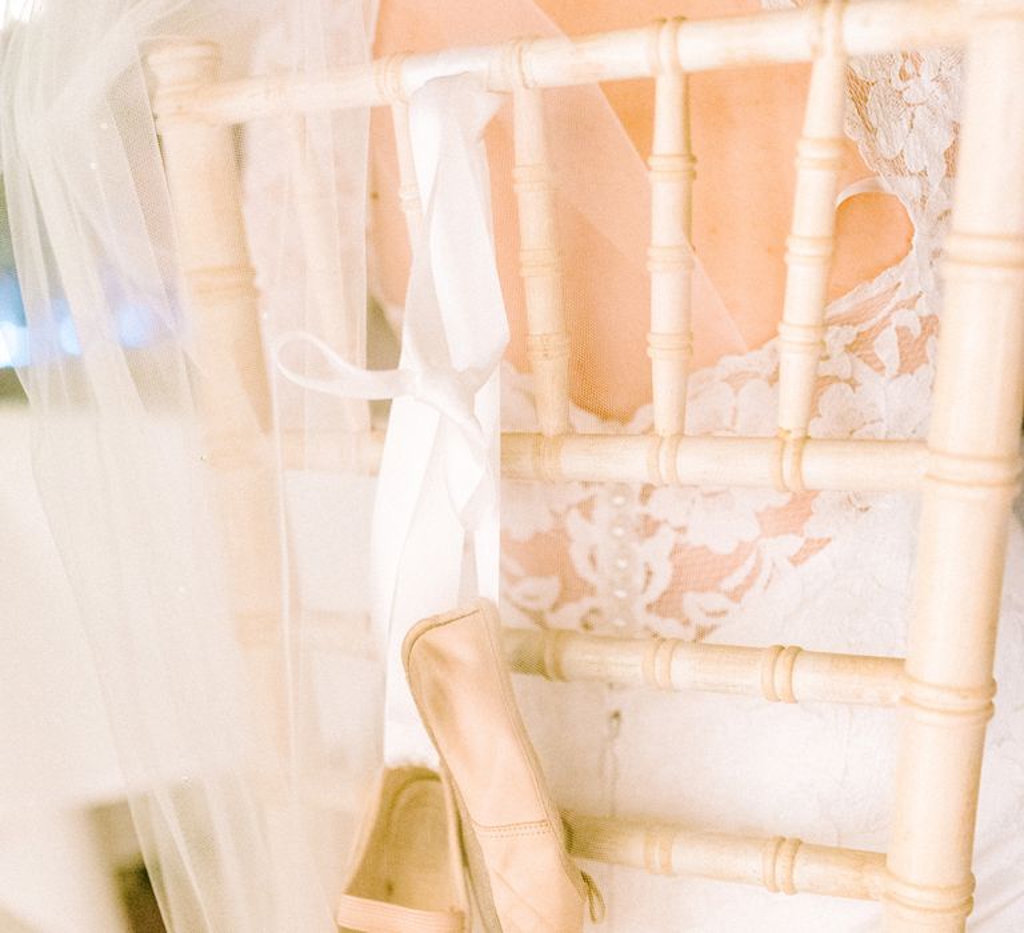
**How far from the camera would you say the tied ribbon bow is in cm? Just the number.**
98

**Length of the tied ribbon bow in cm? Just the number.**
36

